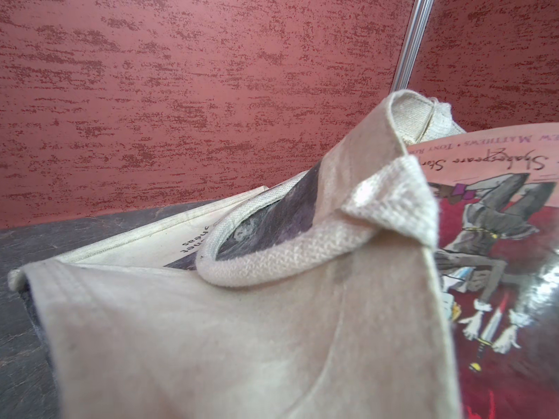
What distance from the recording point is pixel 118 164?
0.484 metres

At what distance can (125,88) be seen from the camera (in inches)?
17.05

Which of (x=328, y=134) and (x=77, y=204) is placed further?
(x=328, y=134)

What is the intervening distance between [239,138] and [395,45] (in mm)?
539

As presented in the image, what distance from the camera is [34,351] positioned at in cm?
24.5

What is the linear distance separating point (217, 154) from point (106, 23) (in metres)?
0.305

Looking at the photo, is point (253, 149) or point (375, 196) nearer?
point (375, 196)

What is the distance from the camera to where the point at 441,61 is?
0.696 meters

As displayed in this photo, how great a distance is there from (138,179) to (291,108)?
1.380 ft

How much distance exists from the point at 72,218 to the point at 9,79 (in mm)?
261

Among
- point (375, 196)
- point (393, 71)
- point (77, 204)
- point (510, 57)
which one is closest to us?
point (375, 196)

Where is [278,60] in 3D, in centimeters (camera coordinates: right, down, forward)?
(-0.6, -33.3, 56.1)

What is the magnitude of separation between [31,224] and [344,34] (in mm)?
844

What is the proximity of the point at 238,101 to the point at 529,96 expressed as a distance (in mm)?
642

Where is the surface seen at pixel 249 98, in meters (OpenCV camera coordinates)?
(-0.075, -0.253, 0.567)

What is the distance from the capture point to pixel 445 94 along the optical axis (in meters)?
0.700

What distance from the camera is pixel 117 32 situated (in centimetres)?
39.2

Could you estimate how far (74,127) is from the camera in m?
0.419

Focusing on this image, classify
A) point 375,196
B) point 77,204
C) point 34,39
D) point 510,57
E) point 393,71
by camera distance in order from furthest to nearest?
point 393,71
point 510,57
point 77,204
point 34,39
point 375,196

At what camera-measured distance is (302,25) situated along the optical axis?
0.555 metres

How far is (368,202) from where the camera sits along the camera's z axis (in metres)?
0.066

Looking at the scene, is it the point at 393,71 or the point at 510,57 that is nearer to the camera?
the point at 510,57

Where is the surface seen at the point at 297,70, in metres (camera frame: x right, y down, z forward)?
(0.043, -0.327, 0.598)
